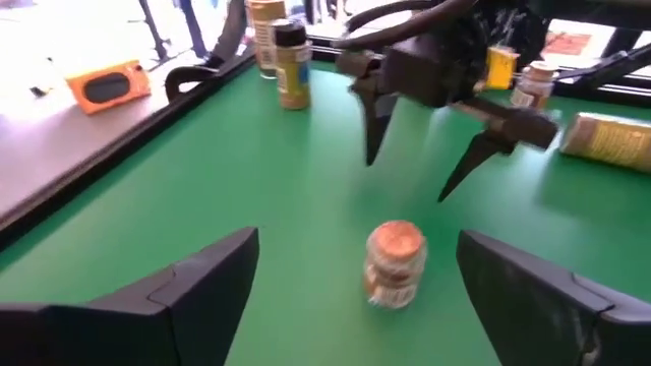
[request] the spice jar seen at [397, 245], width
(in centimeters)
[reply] about 3.7 centimeters
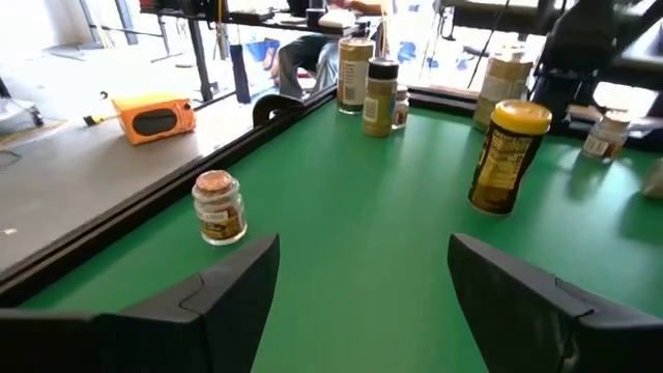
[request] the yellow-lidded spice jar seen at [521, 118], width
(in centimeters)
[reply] about 4.6 centimeters
